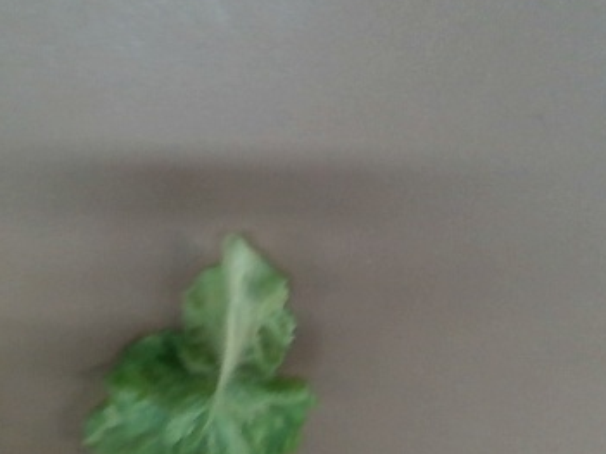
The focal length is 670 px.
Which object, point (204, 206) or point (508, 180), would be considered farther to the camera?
point (508, 180)

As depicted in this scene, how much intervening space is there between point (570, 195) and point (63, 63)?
0.898 ft

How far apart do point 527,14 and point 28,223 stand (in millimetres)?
274

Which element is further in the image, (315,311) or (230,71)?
(315,311)

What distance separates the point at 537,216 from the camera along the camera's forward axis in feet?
1.238

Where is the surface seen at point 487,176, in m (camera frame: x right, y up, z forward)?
(0.096, 0.026, 0.368)

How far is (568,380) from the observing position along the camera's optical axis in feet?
1.322

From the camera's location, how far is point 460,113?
358mm

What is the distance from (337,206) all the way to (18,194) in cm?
16.6

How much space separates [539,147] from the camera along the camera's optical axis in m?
0.369

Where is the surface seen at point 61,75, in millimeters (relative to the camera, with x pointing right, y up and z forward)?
(-119, 75, 320)

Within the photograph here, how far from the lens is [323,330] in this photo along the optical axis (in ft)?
1.221

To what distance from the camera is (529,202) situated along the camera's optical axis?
14.76 inches

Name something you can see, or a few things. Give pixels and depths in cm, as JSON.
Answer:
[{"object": "leaf", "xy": [206, 418], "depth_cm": 35.3}]

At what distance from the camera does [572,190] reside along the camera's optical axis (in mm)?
377

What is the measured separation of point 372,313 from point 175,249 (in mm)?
114

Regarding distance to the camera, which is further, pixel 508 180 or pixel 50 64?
pixel 508 180

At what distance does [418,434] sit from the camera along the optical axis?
0.395 m
